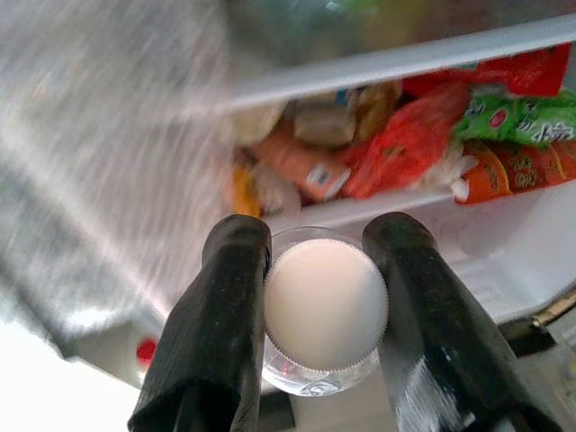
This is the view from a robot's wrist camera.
camera depth of the spot at pixel [405, 170] = 45 cm
camera range to the white ribbed cap at [326, 301] = 8 cm
estimated 3D distance, the white ribbed cap at [326, 301] to the spot at pixel [401, 247] = 2 cm
measured depth of the spot at pixel [327, 264] = 8 cm
